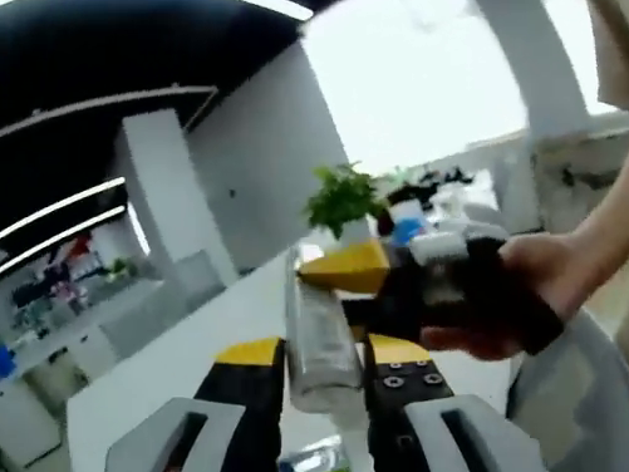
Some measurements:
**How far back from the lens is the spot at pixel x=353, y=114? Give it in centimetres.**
226 cm or so.

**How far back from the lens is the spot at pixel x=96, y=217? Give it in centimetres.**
400 cm or so.

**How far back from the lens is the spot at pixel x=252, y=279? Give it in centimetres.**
126 cm or so.

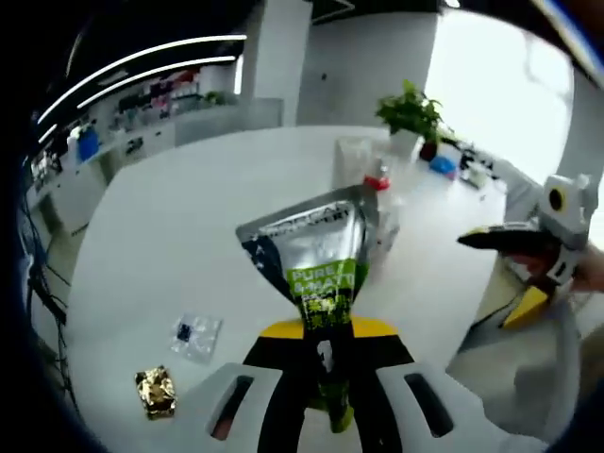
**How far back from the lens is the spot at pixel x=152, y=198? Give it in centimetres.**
39 cm or so.

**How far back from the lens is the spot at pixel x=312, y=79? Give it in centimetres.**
253 cm or so.

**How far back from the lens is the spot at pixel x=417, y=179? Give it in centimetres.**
64 cm or so.

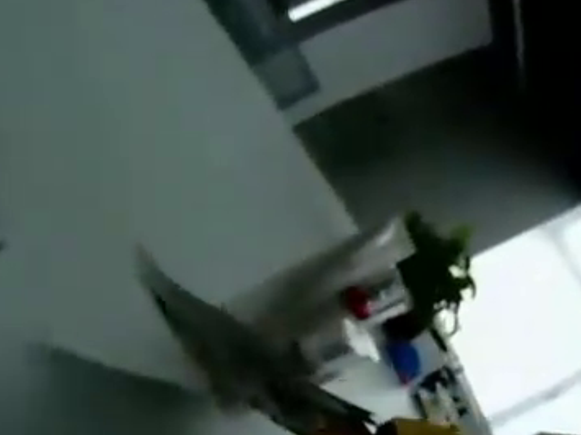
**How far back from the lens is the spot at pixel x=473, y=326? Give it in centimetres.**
201 cm or so.

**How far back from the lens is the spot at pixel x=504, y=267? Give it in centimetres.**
209 cm or so.

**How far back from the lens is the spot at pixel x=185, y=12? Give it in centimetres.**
66 cm or so.

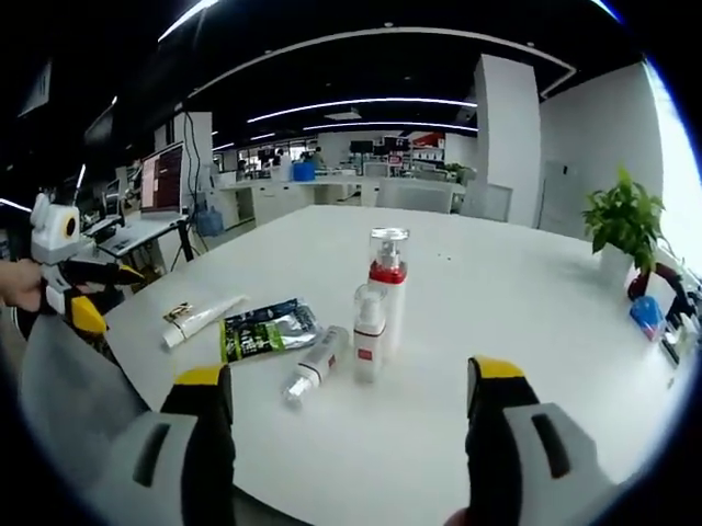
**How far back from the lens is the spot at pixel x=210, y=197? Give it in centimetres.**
321 cm or so.

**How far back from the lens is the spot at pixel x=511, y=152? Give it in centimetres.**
185 cm or so.

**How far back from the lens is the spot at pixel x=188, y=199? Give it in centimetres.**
332 cm or so.

